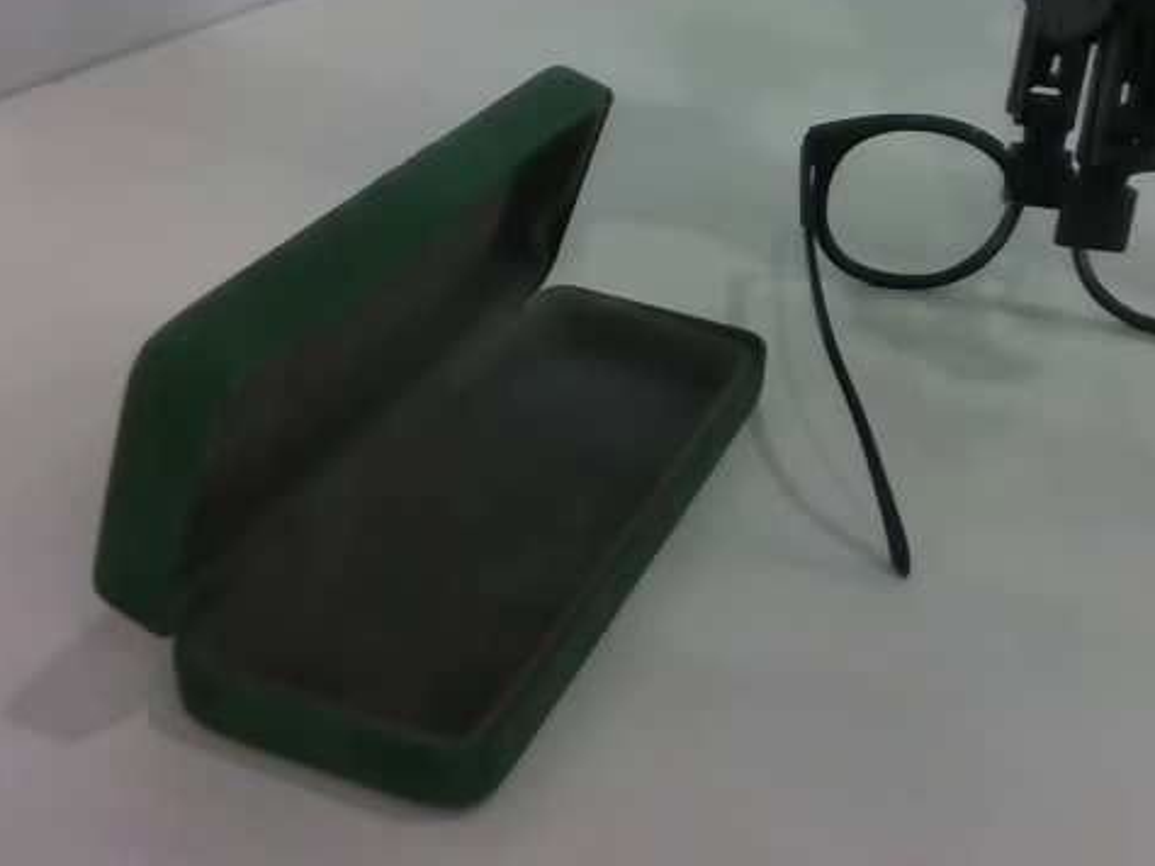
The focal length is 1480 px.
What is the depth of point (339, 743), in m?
0.26
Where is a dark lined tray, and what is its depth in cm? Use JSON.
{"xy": [419, 526], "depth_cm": 31.7}
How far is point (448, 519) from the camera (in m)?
0.32
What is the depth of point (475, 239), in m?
0.33
